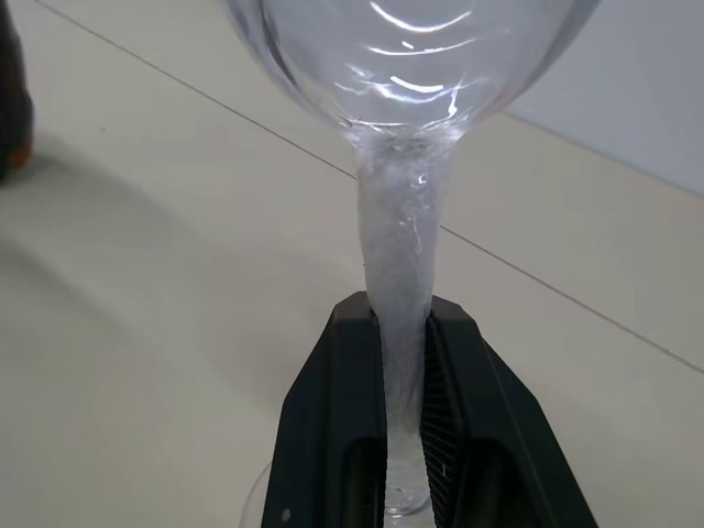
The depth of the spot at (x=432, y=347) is 7.3 cm.
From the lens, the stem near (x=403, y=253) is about 7.7 cm away.
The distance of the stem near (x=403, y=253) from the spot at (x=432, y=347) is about 1.7 cm.
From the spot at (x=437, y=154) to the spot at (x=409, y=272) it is 2.2 cm.
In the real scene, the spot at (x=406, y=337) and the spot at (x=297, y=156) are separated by 28.5 cm, point to point.
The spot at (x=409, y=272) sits 7.7 cm from the camera.
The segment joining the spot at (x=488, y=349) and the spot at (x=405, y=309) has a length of 1.6 cm.
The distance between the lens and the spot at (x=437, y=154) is 7.7 cm.
